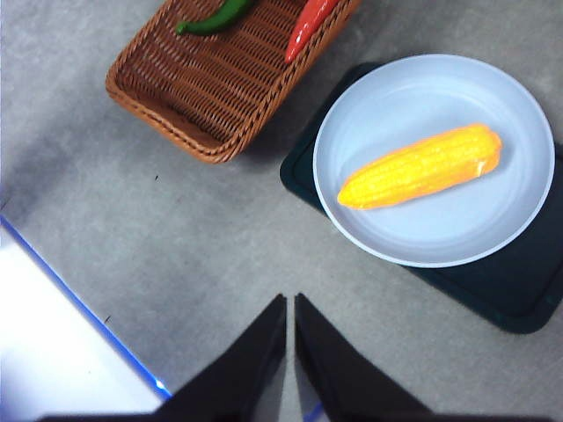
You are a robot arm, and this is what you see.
The yellow-orange corn has a width of 4.5 centimetres.
Of the light-blue plate and the brown wicker basket, the shallower in depth is the light-blue plate.
The depth of the yellow-orange corn is 32.6 centimetres.
The straight-line distance between the light-blue plate at (413,98) and the brown wicker basket at (208,83) is 22.6 centimetres.
